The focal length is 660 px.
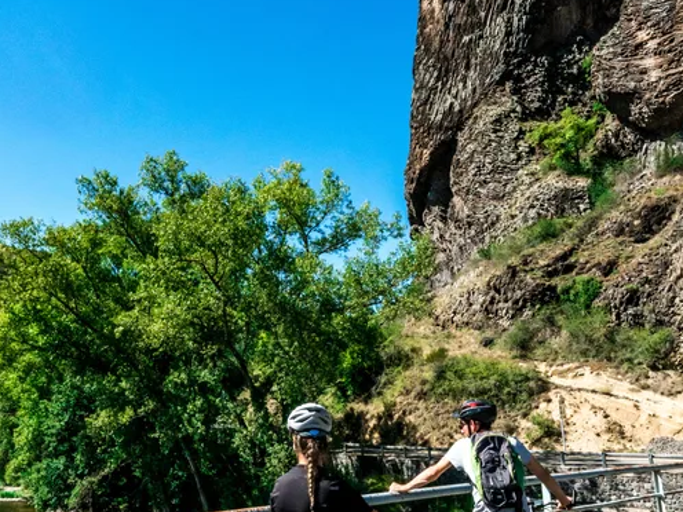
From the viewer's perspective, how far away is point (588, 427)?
30343 mm

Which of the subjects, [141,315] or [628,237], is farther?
[628,237]

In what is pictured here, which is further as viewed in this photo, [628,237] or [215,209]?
[628,237]

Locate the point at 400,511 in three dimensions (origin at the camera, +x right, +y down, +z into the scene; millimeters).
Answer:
(1999, 9045, 23970)

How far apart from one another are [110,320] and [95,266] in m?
3.33

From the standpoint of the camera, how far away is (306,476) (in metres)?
3.45

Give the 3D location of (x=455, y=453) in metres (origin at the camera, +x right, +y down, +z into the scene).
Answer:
(0.78, 1.39, 4.80)

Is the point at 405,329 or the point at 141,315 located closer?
the point at 141,315

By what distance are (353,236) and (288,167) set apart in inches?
170

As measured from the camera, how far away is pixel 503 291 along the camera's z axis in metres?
41.4

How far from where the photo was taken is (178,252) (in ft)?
74.0

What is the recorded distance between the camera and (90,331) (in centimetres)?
2410

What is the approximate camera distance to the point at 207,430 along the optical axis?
22.1 metres

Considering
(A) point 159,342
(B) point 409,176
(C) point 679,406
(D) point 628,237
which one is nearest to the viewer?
(A) point 159,342

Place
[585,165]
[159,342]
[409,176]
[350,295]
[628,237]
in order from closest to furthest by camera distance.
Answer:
[159,342] → [350,295] → [628,237] → [585,165] → [409,176]

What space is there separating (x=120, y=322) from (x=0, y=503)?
20.5m

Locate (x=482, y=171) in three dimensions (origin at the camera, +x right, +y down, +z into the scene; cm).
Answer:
(1084, -664, 5278)

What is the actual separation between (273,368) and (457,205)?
1427 inches

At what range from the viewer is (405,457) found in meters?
29.8

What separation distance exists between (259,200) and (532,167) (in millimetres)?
30251

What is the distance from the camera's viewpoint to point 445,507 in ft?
81.4

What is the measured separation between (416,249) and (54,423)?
666 inches

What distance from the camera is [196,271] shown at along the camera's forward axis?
73.0 feet
